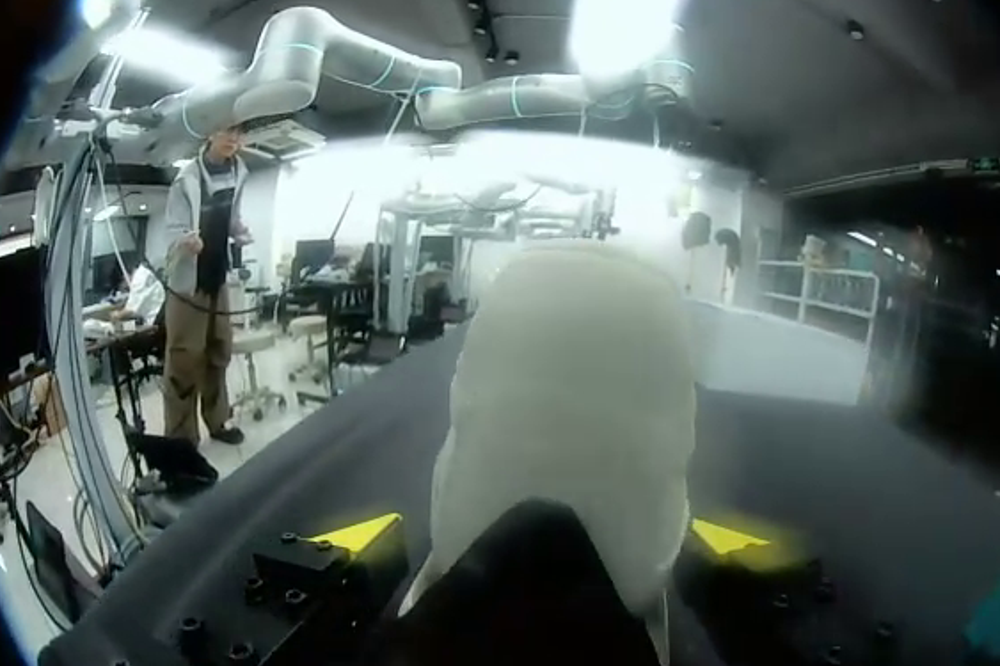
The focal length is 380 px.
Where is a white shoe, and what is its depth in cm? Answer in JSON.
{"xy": [565, 400], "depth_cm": 6.6}
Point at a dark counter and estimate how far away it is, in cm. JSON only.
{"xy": [343, 453], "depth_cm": 20.8}
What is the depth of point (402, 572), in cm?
9.8
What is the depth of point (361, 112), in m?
3.689
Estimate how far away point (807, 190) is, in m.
3.611
